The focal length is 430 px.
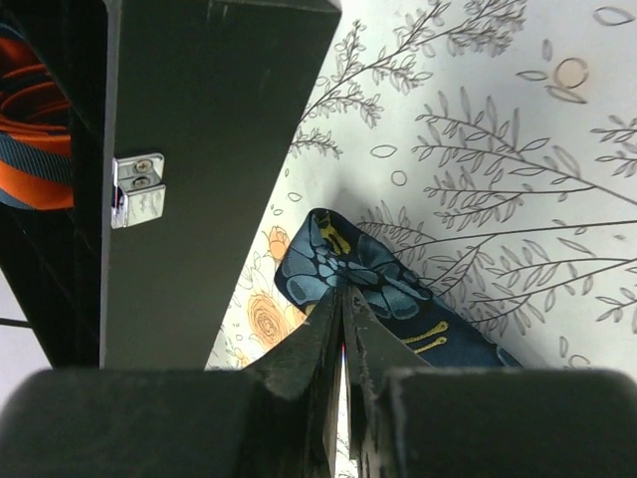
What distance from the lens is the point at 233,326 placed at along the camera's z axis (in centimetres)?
27.9

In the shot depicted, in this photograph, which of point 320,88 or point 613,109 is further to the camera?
point 320,88

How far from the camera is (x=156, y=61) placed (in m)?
0.119

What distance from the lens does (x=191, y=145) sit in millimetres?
149

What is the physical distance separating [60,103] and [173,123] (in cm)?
15.6

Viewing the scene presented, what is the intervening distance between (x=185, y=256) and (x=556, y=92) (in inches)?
6.25

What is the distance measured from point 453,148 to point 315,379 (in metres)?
0.090

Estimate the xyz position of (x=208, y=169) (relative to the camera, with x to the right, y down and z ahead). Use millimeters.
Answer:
(-41, -26, 164)

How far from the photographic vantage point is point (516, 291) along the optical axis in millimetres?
132

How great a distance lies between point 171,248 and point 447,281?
11.4 centimetres

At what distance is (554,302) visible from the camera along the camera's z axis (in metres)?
0.124

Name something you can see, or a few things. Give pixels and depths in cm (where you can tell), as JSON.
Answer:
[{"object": "black box", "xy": [209, 149], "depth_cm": 15.7}, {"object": "navy flowered tie", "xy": [371, 274]}]

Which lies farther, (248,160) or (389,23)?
(248,160)

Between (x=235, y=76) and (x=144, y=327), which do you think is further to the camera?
(x=144, y=327)

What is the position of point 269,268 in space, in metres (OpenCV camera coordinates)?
(-0.026, 0.015, 0.228)

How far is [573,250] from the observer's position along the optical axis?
0.116 meters

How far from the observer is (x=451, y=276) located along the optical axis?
148mm

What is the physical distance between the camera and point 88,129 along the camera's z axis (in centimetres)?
20.8
